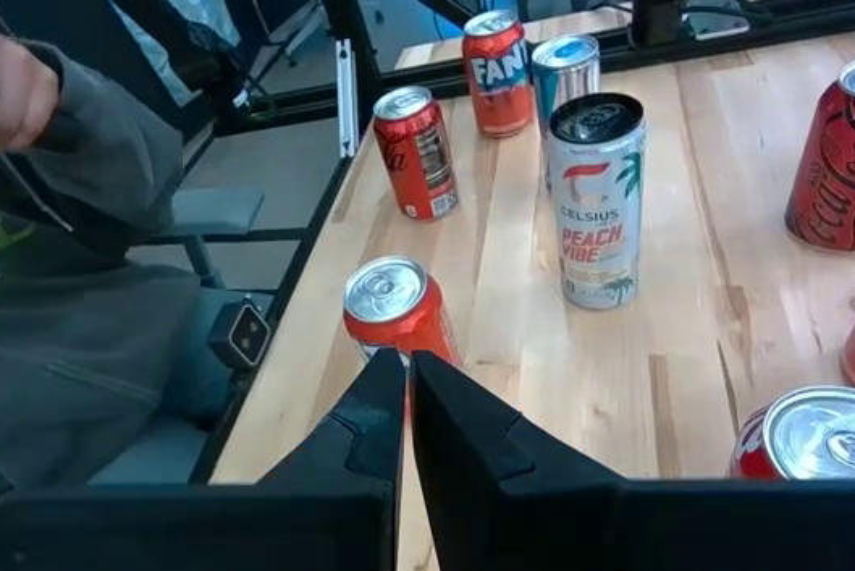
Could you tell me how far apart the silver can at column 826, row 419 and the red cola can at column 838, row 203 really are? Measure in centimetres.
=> Around 23.3 cm.
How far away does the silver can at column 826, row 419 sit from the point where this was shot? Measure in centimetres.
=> Around 19.9 cm.
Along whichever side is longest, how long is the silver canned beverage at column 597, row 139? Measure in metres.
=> Around 0.158 m.
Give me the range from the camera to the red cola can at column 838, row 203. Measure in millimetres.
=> Around 350 mm.
